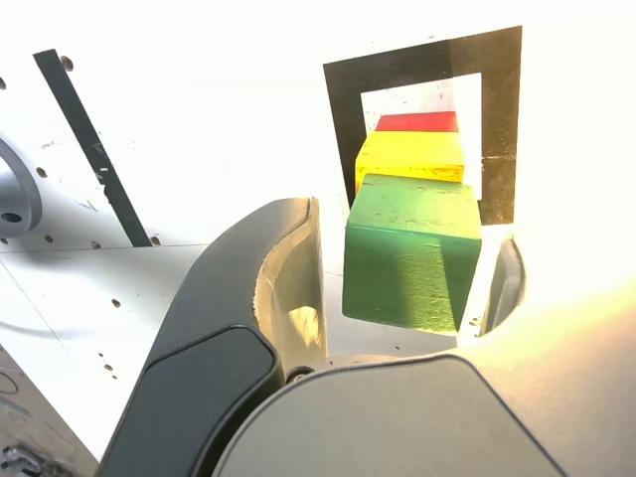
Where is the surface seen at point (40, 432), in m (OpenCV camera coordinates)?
(-1.851, 1.303, 2.586)

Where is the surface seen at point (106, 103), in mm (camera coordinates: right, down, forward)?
(-140, -91, 257)

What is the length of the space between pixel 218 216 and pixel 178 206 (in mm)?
32

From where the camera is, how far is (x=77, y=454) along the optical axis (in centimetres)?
261.3

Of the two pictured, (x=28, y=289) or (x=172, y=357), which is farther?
(x=28, y=289)

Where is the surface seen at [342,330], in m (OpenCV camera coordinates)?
(0.022, 0.073, 0.312)

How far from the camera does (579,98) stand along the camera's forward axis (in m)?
0.188

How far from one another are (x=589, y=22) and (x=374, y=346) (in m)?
0.244

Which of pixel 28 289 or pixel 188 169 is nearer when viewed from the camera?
pixel 188 169

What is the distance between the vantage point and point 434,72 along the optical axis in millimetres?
198

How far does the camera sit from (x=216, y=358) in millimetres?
69

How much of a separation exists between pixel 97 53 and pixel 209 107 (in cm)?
7.8

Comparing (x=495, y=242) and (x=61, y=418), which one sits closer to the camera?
(x=495, y=242)

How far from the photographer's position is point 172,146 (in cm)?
26.2

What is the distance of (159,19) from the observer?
0.219 meters

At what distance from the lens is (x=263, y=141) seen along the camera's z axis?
0.798 feet

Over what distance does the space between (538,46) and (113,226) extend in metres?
0.313

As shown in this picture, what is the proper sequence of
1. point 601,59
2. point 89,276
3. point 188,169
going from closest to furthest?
point 601,59 < point 188,169 < point 89,276

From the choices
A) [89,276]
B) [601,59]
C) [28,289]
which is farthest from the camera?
[28,289]

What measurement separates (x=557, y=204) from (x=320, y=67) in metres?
0.154

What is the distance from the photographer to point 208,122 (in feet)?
0.806

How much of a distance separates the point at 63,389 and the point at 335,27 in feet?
1.794

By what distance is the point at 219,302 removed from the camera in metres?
0.080
